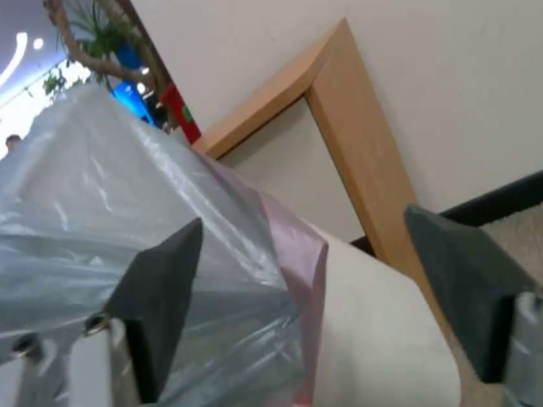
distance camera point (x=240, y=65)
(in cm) about 73cm
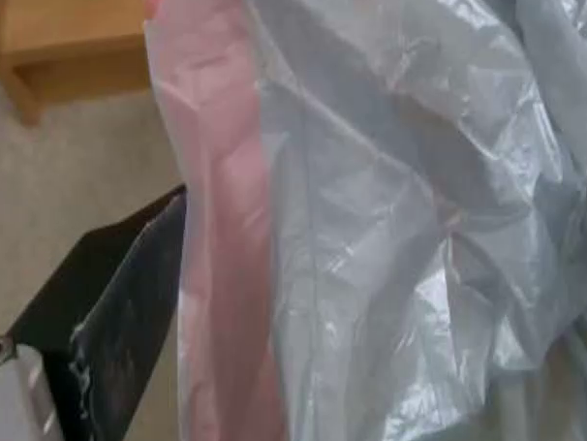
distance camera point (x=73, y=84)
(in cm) about 44cm
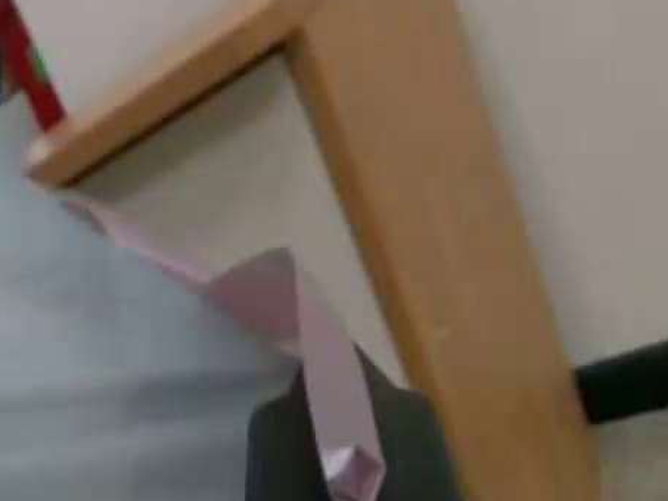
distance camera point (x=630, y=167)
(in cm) about 68cm
